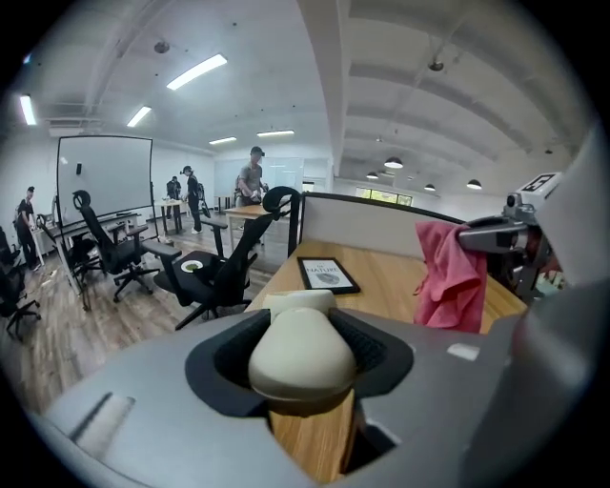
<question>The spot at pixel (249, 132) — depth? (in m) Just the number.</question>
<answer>4.90</answer>
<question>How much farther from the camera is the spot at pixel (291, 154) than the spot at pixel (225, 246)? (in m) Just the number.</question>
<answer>2.46</answer>
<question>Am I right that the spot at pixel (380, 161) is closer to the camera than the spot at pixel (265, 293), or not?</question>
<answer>No.</answer>
